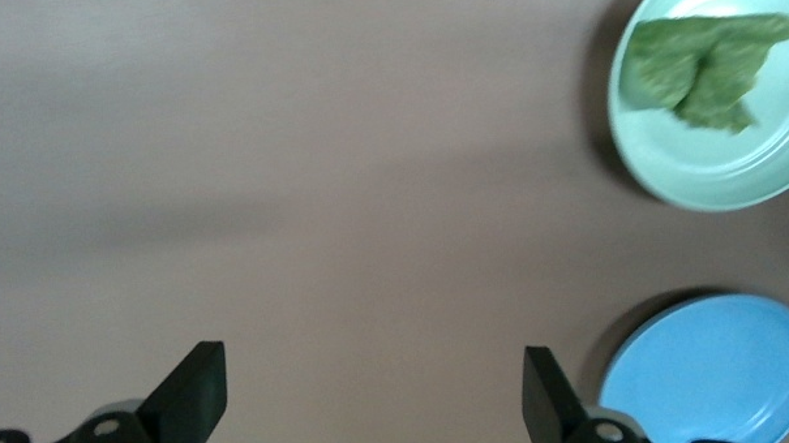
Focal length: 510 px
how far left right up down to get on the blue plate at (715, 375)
11.4 inches to the right, then 5.6 inches down

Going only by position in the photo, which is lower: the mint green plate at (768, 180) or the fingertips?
The fingertips

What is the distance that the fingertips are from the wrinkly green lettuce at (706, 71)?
About 13.1 inches

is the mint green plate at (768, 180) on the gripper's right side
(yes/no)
Yes

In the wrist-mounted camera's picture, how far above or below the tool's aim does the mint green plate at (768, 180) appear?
1.6 inches up

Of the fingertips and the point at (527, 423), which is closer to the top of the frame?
The fingertips

